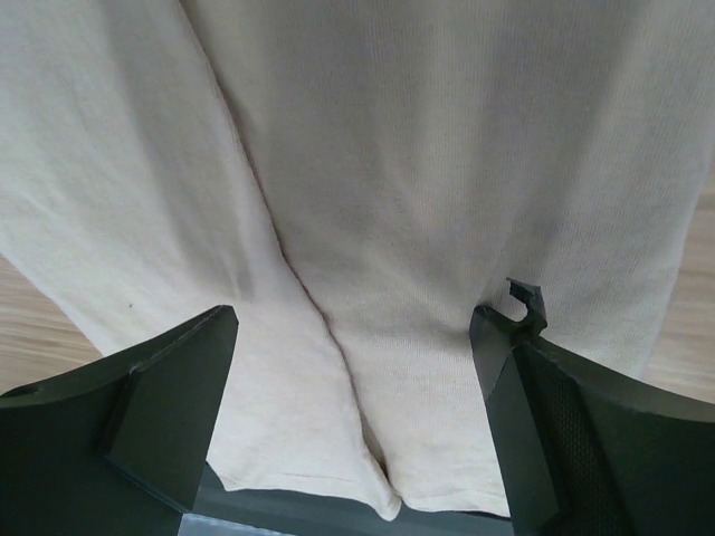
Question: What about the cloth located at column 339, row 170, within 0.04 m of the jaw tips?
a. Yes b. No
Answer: b. No

